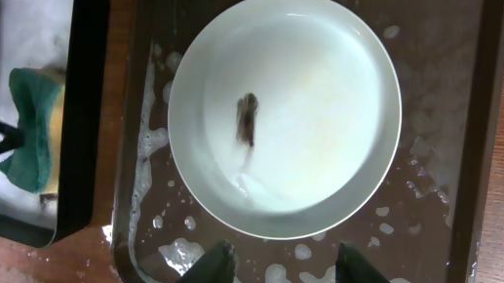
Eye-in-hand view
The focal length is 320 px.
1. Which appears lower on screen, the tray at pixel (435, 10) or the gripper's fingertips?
the gripper's fingertips
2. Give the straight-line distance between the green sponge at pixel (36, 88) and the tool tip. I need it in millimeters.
347 millimeters
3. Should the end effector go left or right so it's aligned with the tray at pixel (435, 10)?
right
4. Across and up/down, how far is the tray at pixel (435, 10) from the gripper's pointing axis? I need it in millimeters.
109 millimeters to the right, 62 millimeters up
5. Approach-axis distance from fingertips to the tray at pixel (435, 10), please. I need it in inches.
6.8 inches
